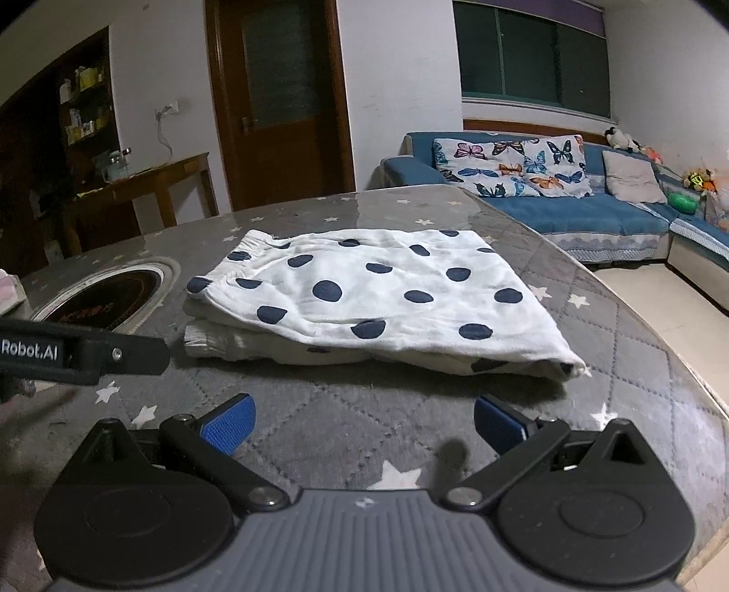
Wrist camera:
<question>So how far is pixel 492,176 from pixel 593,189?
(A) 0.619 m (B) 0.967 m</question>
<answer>(B)</answer>
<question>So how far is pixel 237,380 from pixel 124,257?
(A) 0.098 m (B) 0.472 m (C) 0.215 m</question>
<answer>(B)</answer>
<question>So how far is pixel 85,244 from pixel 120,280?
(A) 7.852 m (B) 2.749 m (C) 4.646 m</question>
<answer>(B)</answer>
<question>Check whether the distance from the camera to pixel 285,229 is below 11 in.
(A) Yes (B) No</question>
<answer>(B)</answer>
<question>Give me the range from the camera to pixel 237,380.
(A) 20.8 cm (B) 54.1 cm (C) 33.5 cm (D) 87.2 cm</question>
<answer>(A)</answer>
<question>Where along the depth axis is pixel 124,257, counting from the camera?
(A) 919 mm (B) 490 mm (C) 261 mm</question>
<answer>(B)</answer>
